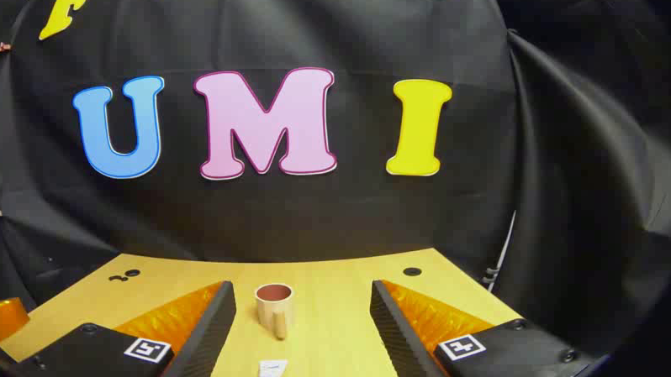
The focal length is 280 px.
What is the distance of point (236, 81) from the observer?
1.983 feet

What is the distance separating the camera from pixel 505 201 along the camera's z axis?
846mm

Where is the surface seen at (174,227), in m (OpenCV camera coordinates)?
(-0.493, 0.152, 0.725)

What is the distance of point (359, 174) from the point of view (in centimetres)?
74.8

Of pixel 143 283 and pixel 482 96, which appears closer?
pixel 143 283

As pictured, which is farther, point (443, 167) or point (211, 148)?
point (443, 167)

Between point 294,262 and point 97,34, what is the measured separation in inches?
40.34

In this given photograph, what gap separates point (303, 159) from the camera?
0.700 meters

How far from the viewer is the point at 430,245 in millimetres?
888

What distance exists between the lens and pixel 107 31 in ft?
1.400

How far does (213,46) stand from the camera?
22.21 inches

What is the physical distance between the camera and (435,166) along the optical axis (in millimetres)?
775

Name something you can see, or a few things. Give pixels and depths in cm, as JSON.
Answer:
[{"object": "pale wooden tabletop", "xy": [340, 365], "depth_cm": 39.4}]

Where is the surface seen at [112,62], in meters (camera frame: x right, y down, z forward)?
(-0.614, -0.388, 0.477)

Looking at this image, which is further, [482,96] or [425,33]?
[482,96]

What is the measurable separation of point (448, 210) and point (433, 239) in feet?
0.422

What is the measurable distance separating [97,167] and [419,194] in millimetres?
994

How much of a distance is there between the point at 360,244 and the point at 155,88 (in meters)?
0.800
